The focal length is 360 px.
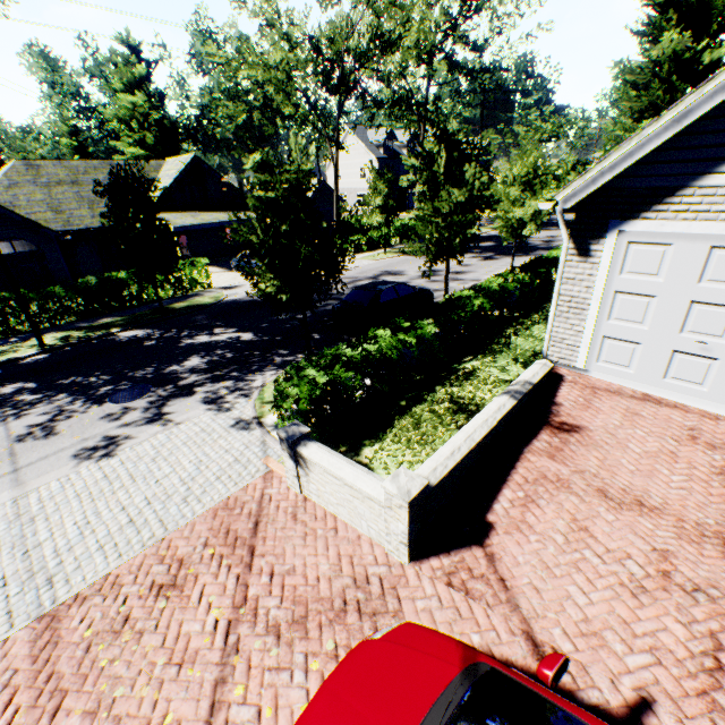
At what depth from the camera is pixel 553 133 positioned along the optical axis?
55125 millimetres

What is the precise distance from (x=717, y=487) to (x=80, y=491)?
11.0 m

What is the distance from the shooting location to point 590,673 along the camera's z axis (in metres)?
3.49

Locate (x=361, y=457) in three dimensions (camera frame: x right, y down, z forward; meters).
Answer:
(-0.01, 1.95, 7.48)

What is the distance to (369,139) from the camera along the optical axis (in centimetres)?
4925

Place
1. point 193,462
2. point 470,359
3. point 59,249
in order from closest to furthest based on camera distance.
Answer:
point 193,462 → point 470,359 → point 59,249

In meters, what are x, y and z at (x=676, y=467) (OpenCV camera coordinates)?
(4.84, 1.61, 5.59)

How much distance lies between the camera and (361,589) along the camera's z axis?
15.8ft

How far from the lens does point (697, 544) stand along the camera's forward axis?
433 centimetres

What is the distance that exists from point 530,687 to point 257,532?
15.2 feet

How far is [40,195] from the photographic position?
24.2 metres

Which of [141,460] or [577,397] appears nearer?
[577,397]

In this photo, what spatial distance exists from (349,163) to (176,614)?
56226 millimetres

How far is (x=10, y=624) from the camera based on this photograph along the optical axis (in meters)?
5.14

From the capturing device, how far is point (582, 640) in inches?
147

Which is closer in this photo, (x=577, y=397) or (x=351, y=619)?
(x=351, y=619)

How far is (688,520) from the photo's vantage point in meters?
4.66

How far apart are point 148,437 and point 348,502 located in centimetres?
595

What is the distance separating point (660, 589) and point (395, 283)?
12.0 meters

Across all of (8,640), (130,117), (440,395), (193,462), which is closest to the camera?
(8,640)

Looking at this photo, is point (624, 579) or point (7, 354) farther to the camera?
point (7, 354)

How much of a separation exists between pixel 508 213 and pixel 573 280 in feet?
47.8

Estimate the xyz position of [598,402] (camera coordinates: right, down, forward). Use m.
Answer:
(4.70, 0.80, 7.22)
